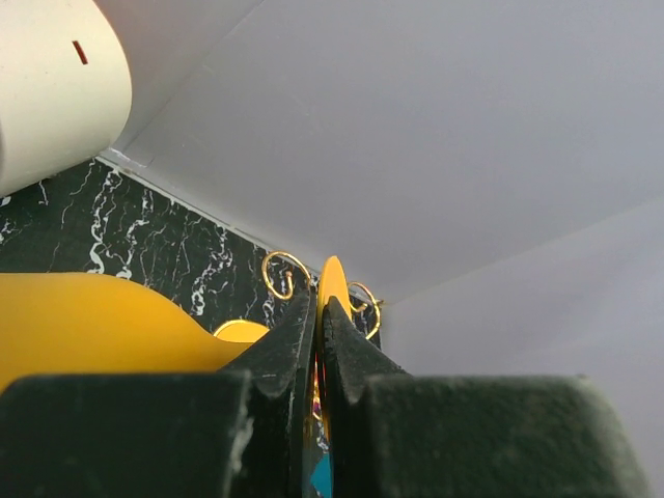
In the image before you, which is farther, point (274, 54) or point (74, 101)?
point (274, 54)

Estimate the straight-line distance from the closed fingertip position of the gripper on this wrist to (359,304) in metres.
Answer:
0.922

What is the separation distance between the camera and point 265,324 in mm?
776

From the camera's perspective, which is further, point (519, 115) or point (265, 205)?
point (265, 205)

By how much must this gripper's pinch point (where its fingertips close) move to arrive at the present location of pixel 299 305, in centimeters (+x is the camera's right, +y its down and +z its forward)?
(-0.6, -0.2, -2.0)

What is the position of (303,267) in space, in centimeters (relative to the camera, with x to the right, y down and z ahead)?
(-4.6, 3.4, 89.2)

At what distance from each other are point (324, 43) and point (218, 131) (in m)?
0.223

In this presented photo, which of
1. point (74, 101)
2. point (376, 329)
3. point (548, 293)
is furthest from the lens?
point (376, 329)

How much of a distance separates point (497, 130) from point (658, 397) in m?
0.515

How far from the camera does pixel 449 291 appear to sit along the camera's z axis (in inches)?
41.33

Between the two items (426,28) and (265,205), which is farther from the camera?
(265,205)

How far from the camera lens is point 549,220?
0.877m

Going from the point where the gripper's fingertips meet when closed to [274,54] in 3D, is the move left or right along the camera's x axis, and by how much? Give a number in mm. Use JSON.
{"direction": "left", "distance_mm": 69}

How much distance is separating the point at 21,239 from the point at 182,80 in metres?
0.306

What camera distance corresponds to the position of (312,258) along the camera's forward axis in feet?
3.171

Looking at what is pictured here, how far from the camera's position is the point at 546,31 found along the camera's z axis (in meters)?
0.556

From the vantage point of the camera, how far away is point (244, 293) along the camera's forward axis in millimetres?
770

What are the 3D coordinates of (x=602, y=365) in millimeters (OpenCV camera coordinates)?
(508, 208, 734)

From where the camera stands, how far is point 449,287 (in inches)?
41.52

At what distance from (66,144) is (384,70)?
16.90 inches

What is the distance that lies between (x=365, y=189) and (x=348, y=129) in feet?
0.482

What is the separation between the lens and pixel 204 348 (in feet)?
0.574

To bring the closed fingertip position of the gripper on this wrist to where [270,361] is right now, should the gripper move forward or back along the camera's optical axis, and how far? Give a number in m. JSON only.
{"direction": "back", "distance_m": 0.064}

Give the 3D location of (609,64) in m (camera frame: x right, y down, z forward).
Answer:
(0.423, -0.277, 0.594)

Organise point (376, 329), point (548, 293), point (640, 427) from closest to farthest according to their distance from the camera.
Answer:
1. point (640, 427)
2. point (548, 293)
3. point (376, 329)

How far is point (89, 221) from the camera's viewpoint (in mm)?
595

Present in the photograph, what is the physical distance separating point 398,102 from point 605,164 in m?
0.426
